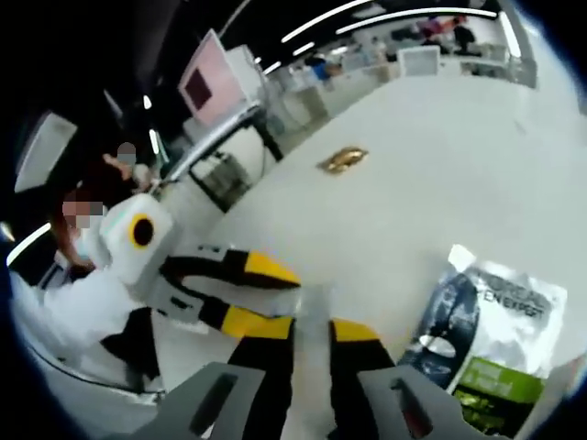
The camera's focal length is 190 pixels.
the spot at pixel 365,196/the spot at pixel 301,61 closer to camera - the spot at pixel 365,196
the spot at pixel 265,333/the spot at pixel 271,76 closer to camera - the spot at pixel 265,333
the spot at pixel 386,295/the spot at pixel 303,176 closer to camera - the spot at pixel 386,295
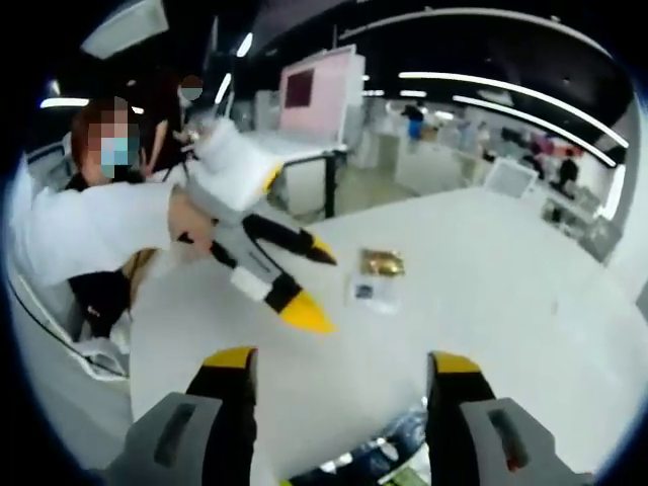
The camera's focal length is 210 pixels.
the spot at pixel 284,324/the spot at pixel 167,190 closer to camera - the spot at pixel 167,190
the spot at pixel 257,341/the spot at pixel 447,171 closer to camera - the spot at pixel 257,341
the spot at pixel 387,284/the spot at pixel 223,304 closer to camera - the spot at pixel 223,304
